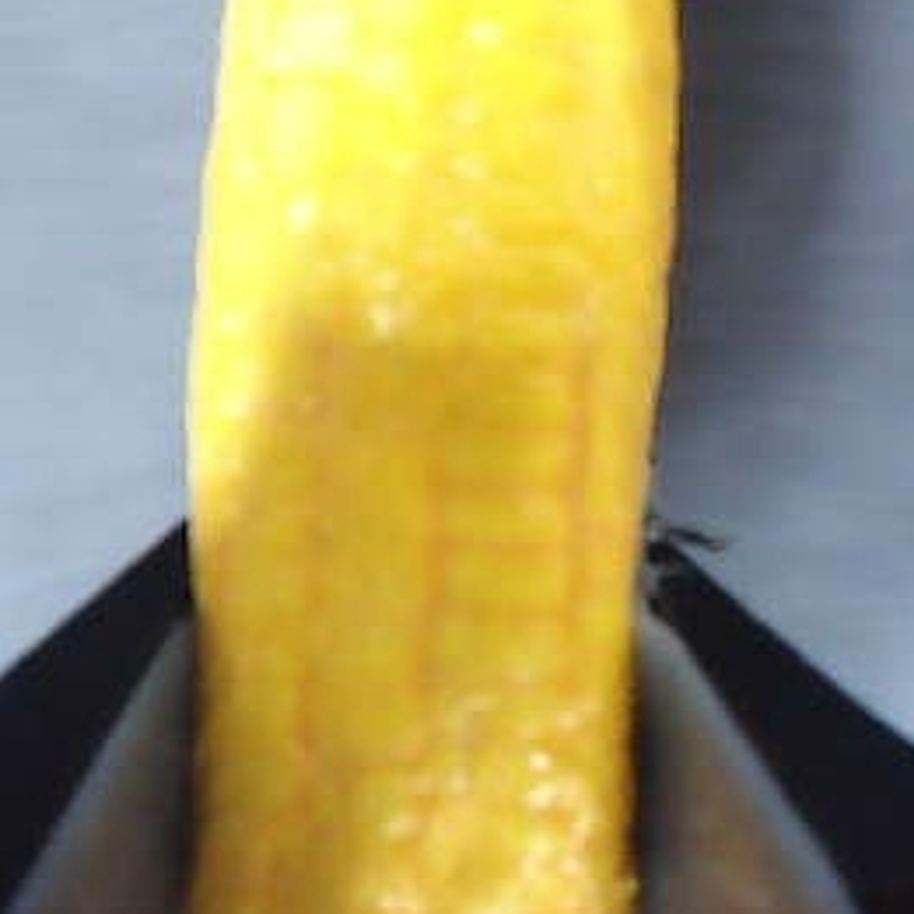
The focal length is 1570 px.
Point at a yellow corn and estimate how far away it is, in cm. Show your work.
Position in the image: (439, 194)
Endpoints: (192, 364), (654, 376)
Span in the image = sqrt((654 - 192)^2 + (376 - 364)^2) = 462 px
Physical span: about 3.3 cm
Distance = focal length * physical span / span in the image = 1570 * 3.3 / 462 = 11.2 cm
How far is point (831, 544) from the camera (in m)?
0.141
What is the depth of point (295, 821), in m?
0.105
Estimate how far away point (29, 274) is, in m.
0.156
